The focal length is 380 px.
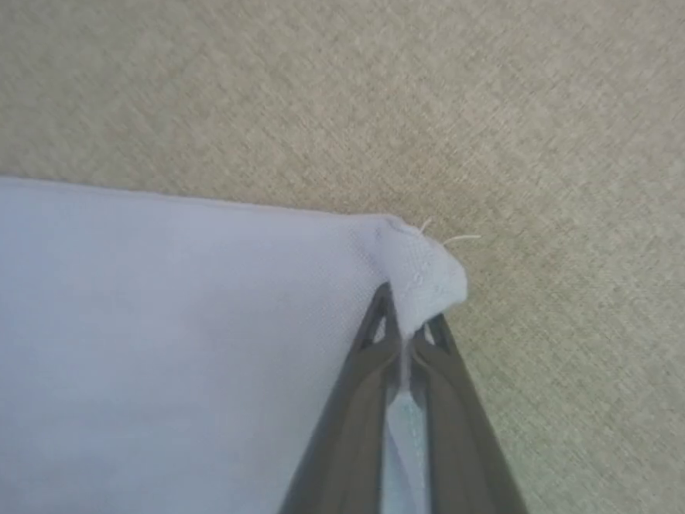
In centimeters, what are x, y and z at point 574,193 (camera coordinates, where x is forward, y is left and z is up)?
(11.5, -7.5, 2.1)

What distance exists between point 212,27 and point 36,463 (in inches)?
5.48

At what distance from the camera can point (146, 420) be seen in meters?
0.115

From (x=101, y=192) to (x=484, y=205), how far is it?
116 millimetres

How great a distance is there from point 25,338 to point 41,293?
0.045 feet

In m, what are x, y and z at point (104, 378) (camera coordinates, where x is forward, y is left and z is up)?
(0.116, 0.067, -0.035)

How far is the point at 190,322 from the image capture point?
0.115m

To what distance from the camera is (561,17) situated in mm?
120

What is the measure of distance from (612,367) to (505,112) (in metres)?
0.088

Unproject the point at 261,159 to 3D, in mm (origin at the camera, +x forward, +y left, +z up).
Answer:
(121, 24, 30)

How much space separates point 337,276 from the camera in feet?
0.354

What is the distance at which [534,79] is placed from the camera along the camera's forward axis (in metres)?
0.118

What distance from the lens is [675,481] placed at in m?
0.108

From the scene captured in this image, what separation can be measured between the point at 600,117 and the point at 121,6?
159 millimetres

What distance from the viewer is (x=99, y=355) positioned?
116 millimetres

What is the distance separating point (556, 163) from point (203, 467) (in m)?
0.140

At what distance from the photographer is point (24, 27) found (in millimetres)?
129

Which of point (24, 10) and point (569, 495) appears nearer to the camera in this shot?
point (569, 495)

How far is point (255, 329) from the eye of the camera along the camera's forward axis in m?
0.113
